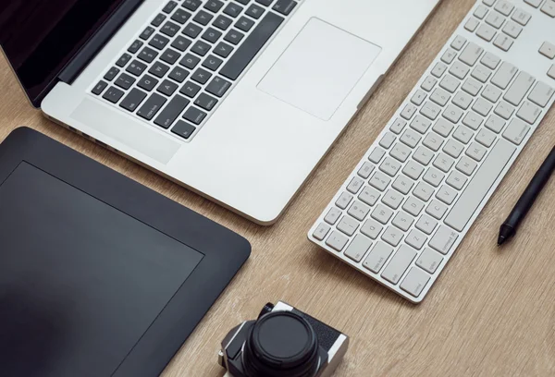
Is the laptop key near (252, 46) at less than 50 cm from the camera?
Nope.

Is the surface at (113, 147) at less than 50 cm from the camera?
Nope.

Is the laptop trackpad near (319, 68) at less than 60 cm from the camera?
Nope.

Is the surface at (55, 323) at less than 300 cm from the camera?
Yep.

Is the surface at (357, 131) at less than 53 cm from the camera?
Nope.

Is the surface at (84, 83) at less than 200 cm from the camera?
Yep.

